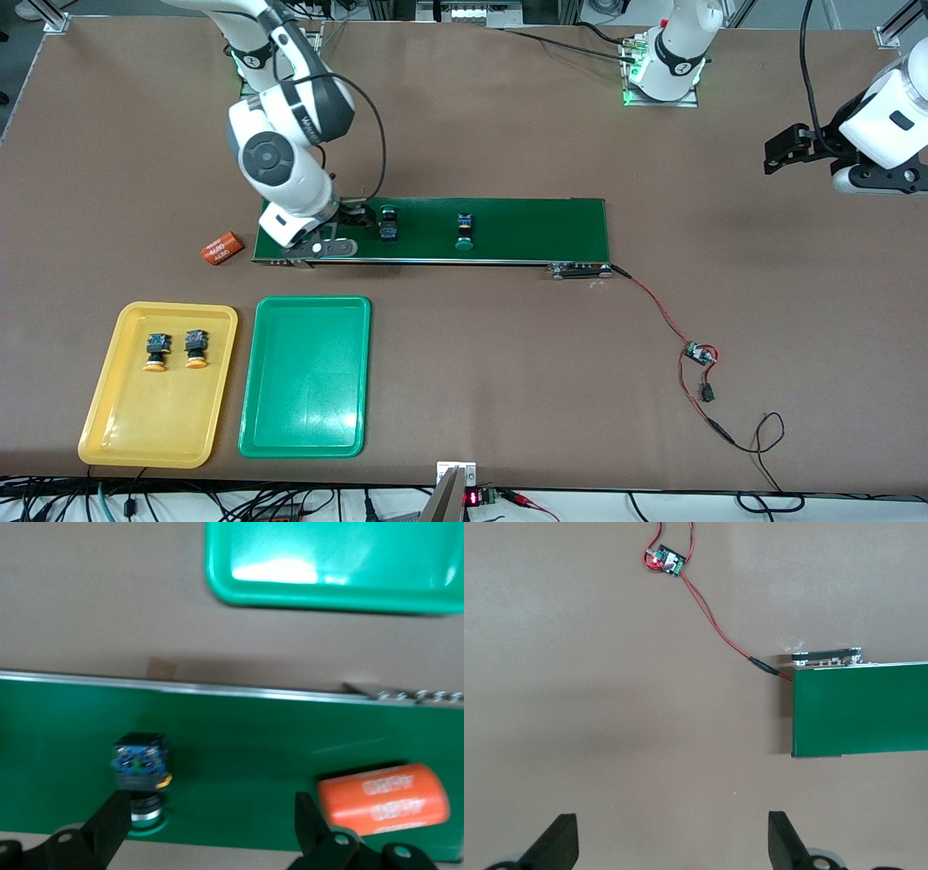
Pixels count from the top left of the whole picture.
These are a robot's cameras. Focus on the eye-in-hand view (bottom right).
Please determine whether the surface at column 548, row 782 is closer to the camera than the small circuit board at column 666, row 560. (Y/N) N
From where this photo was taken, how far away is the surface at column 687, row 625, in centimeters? 57.2 cm
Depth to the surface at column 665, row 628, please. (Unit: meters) 0.573 m
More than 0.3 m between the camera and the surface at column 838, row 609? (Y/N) Y
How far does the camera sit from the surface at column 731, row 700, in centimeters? 59.9 cm
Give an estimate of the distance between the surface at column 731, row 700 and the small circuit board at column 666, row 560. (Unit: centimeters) 26.8 cm
